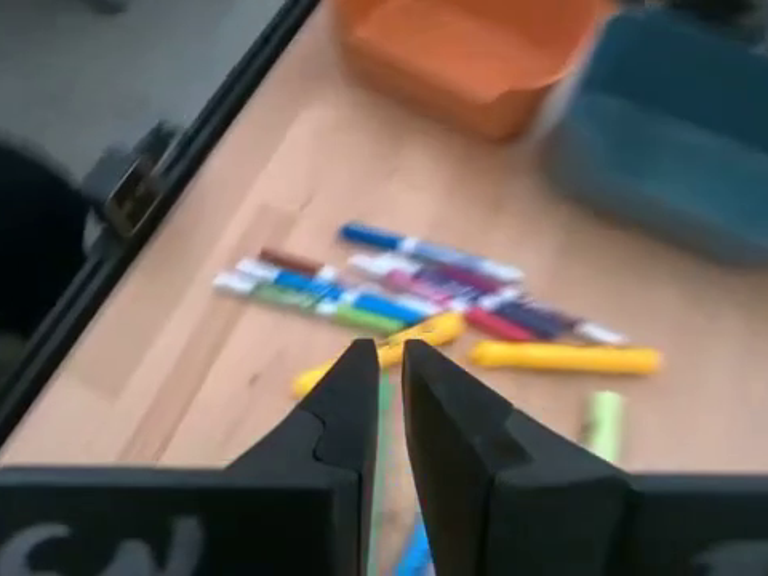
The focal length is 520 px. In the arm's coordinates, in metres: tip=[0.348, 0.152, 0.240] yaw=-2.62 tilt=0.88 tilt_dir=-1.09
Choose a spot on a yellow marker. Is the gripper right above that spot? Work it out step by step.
Yellow marker: at (541, 357)
Going straight down, the gripper lands at: (336, 517)
Gap right in the picture ≈ 0.140 m
Gap up in the picture ≈ 0.101 m
Picture right, in the arm's axes = (cos(yaw), sin(yaw)) = (cos(-2.62), sin(-2.62)) = (-0.867, -0.498)
Picture up, in the arm's axes = (-sin(yaw), cos(yaw)) = (0.498, -0.867)
Move = gap right × picture right + gap up × picture up = 0.140 × (-0.867, -0.498) + 0.101 × (0.498, -0.867) = (-0.071, -0.157) m
New position = tip + move = (0.348, 0.152) + (-0.071, -0.157) = (0.277, -0.005) m
Distance to move = √((-0.071)² + (-0.157)²) = 0.172 m
Lined up (within 0.02 m)? 0.172 ≥ 0.02, so no
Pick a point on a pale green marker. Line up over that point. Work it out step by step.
Pale green marker: at (602, 431)
Going straight down, the gripper lands at: (336, 517)
Gap right in the picture ≈ 0.180 m
Gap up in the picture ≈ 0.054 m
Picture right, in the arm's axes = (cos(yaw), sin(yaw)) = (cos(-2.62), sin(-2.62)) = (-0.867, -0.498)
Picture up, in the arm's axes = (-sin(yaw), cos(yaw)) = (0.498, -0.867)
Move = gap right × picture right + gap up × picture up = 0.180 × (-0.867, -0.498) + 0.054 × (0.498, -0.867) = (-0.129, -0.136) m
New position = tip + move = (0.348, 0.152) + (-0.129, -0.136) = (0.219, 0.016) m
Distance to move = √((-0.129)² + (-0.136)²) = 0.187 m
Lined up to begin with (within 0.02 m)? 0.187 ≥ 0.02, so no
